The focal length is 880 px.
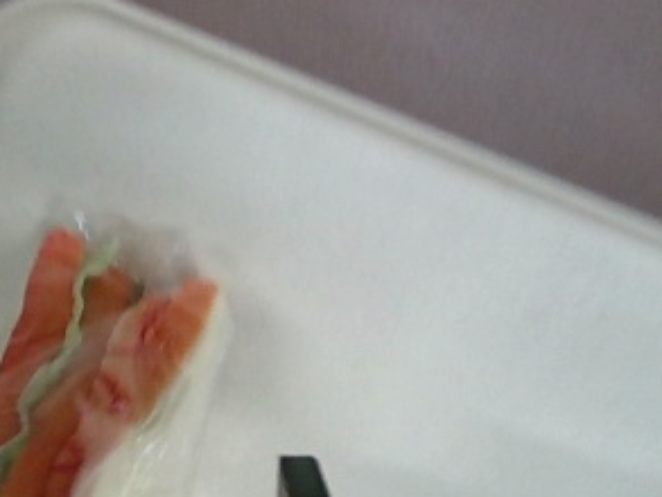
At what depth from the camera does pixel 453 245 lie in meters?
0.27

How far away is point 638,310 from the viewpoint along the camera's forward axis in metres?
0.28

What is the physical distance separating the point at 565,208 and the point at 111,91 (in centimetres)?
13.9

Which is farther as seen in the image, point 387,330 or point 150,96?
point 387,330

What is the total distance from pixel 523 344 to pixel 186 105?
0.13 m

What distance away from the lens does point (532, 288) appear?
0.907 ft

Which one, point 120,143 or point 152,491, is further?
point 120,143

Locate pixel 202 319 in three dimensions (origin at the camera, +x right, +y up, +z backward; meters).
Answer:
(-0.036, -0.019, -0.244)

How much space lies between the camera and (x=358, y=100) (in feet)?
0.83

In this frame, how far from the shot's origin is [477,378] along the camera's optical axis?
0.923 feet

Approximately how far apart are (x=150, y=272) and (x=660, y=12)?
16.8 centimetres

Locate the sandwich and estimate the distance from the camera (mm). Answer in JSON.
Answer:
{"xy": [80, 457], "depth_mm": 189}

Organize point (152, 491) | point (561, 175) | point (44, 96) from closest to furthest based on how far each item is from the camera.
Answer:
point (152, 491)
point (44, 96)
point (561, 175)

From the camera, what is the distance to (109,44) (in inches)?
9.41

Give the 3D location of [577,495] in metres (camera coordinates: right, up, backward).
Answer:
(0.076, -0.076, -0.296)

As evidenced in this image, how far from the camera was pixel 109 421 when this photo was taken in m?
0.20

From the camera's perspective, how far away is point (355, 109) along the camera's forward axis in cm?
25.4
